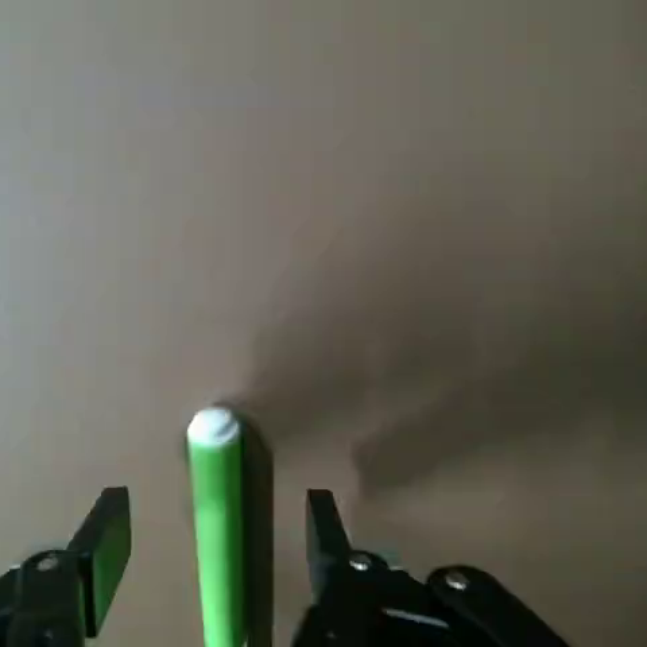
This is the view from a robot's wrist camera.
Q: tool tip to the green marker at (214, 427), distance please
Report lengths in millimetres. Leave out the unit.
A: 25
